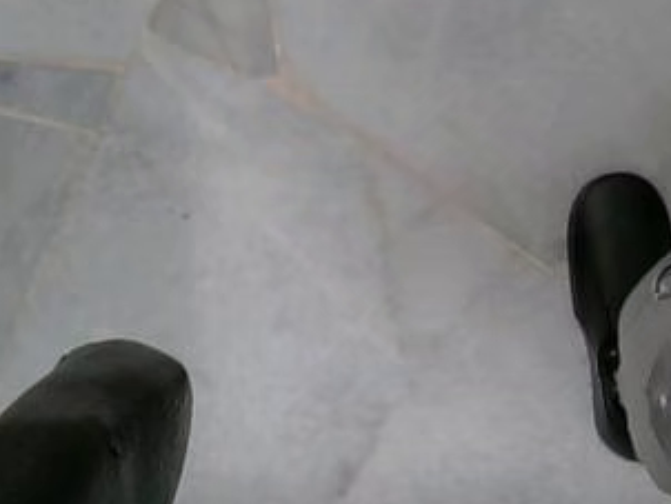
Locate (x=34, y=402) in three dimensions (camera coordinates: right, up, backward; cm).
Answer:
(-2.7, -1.4, -8.2)

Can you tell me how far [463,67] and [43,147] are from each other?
0.287 metres

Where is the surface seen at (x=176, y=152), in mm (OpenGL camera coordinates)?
(-105, 66, -622)

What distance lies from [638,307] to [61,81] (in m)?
0.414

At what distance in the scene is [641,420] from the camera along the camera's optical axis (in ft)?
1.208

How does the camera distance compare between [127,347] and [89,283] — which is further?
[89,283]

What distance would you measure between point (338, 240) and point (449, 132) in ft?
0.338

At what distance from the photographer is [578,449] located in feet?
1.945

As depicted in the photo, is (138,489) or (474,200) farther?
(474,200)

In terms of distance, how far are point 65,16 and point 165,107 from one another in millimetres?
89

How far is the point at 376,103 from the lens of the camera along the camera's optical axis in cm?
60.1

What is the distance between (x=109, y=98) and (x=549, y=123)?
0.960ft

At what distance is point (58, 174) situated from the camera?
2.082ft

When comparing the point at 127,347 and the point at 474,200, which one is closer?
the point at 127,347

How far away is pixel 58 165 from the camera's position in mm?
634

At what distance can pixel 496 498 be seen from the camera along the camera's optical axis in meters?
0.606

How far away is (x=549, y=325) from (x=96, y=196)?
1.044 ft

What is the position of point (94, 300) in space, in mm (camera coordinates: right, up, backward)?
(-165, -35, -637)

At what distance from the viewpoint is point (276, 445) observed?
62.8 centimetres

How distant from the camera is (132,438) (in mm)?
81

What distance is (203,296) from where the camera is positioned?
62.6 centimetres

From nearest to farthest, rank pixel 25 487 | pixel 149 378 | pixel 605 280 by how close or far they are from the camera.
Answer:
pixel 25 487
pixel 149 378
pixel 605 280

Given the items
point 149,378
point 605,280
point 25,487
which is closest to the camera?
point 25,487
